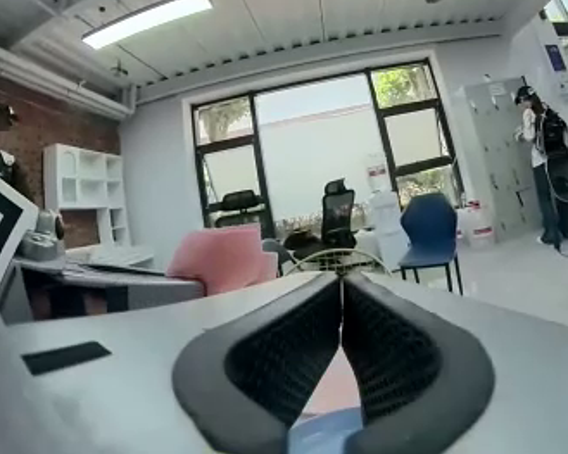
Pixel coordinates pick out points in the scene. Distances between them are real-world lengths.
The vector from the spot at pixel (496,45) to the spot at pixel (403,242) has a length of 2.9m.
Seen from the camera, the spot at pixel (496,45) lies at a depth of 2.1m.
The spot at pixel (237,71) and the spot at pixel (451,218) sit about 2.9m from each other.
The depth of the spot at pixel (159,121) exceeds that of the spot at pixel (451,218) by 1.7m.
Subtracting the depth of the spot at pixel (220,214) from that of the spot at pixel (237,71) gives -0.6m.
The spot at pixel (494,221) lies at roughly 2.2m from the camera.
